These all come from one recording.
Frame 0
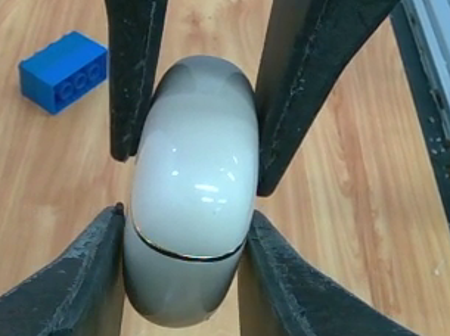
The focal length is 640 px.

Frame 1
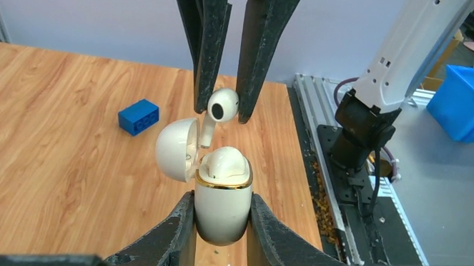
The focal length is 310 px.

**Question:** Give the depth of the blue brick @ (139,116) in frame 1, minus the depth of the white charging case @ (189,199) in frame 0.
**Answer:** 43.0 centimeters

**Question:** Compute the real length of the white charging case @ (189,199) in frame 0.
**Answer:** About 5.3 centimeters

